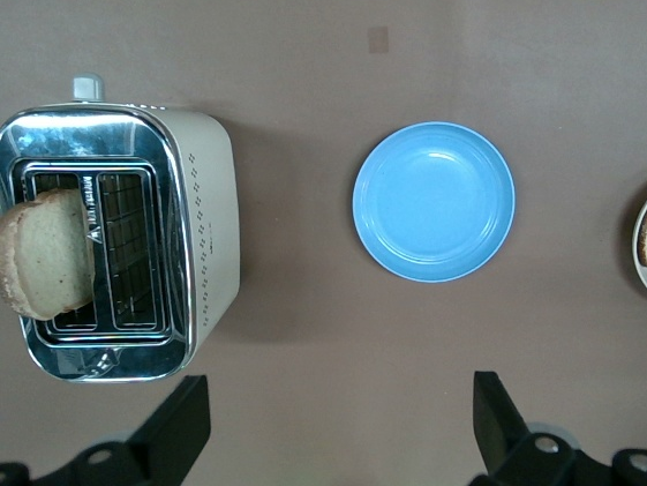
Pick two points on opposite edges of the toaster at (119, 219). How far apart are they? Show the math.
Actual size ≈ 24.7 cm
Edge pixels: (119, 104), (119, 381)
Size in the image = 381 − 104 = 277 px
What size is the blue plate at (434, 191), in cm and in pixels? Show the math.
Actual size ≈ 19.8 cm
Edge pixels: (433, 122), (433, 282)
Size in the image = 282 − 122 = 160 px
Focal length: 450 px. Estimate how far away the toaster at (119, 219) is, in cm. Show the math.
Depth = focal length × actual size / size in the image = 450 × 24.7 / 277 = 40.1 cm
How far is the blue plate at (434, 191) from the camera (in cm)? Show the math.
Depth = focal length × actual size / size in the image = 450 × 19.8 / 160 = 55.7 cm
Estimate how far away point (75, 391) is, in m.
0.599
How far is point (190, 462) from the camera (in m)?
0.135
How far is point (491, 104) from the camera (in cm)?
54.7
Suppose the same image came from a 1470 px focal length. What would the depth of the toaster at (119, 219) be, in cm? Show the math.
Depth = focal length × actual size / size in the image = 1470 × 24.7 / 277 = 131.1 cm
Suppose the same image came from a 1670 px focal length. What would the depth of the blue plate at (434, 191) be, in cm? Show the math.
Depth = focal length × actual size / size in the image = 1670 × 19.8 / 160 = 206.7 cm
